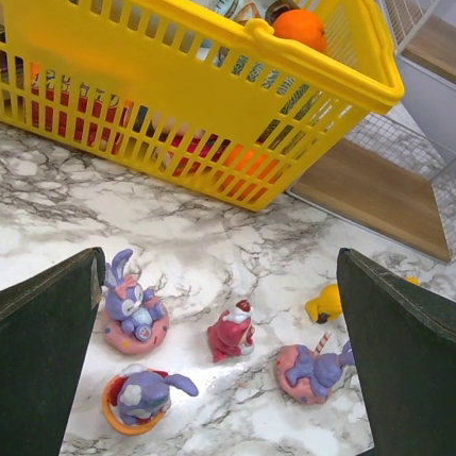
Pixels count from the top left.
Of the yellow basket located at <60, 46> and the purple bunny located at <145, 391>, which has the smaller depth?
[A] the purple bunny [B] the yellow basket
A
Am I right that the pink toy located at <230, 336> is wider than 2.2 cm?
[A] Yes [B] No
A
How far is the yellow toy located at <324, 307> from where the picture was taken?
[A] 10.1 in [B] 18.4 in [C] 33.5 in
B
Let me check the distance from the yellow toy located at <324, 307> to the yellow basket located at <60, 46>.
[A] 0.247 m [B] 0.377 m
B
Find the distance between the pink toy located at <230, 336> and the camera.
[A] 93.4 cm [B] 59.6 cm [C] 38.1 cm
C
